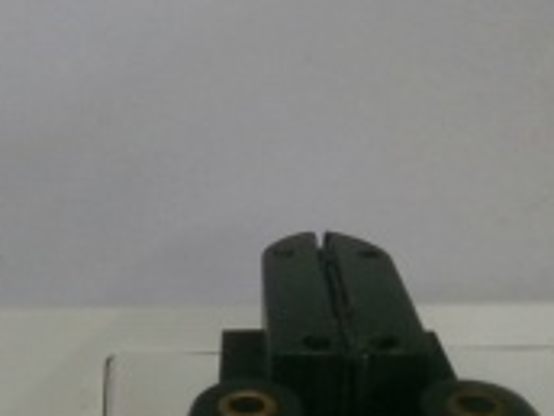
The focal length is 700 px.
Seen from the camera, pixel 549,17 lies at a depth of 8.0 inches.
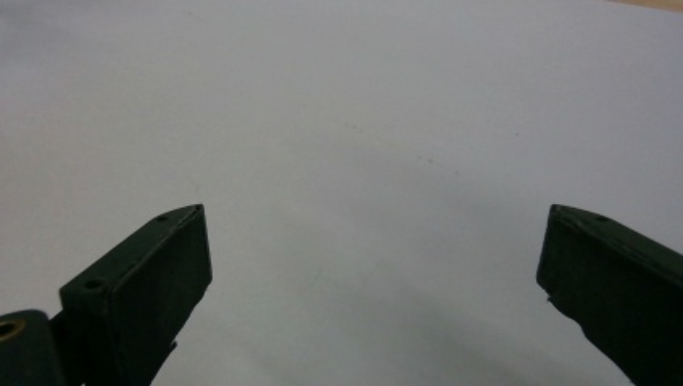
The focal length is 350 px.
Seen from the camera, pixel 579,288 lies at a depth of 3.0 inches.
